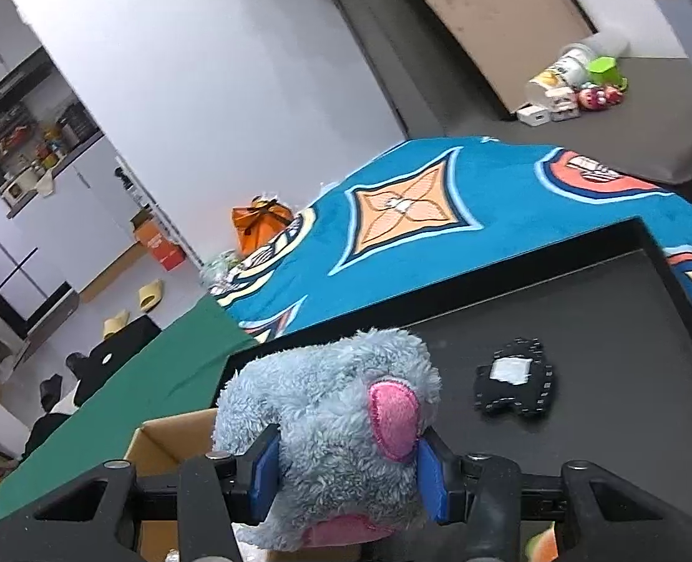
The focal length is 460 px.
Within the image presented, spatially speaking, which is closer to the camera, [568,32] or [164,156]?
[568,32]

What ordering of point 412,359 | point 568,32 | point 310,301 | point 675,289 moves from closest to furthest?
point 412,359
point 675,289
point 310,301
point 568,32

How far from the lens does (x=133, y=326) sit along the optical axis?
134.0 cm

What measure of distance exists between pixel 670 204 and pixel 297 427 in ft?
1.308

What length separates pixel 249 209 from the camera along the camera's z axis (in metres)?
1.490

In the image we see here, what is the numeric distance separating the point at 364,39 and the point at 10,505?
171.6cm

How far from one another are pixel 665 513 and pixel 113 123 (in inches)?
64.07

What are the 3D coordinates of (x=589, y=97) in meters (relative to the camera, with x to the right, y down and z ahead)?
(0.371, -0.291, 0.609)

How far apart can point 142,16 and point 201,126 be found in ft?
1.482

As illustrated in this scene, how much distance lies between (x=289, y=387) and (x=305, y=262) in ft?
1.578

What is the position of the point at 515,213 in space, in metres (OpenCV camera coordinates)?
(0.177, -0.073, 0.464)

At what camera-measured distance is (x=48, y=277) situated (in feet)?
9.333

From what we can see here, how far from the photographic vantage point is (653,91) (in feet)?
1.907

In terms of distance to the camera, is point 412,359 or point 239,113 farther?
point 239,113

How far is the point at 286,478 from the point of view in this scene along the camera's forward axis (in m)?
0.113

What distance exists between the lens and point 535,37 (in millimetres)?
734

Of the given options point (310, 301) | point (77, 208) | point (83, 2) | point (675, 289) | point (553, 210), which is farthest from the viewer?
point (77, 208)

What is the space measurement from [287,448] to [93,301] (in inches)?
112.62

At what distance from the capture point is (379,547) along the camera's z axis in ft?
0.886

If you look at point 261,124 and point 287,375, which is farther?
point 261,124

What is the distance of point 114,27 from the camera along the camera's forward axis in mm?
1219

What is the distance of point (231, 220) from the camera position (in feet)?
5.247

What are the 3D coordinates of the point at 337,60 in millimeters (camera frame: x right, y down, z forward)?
(-31, -820, 1589)
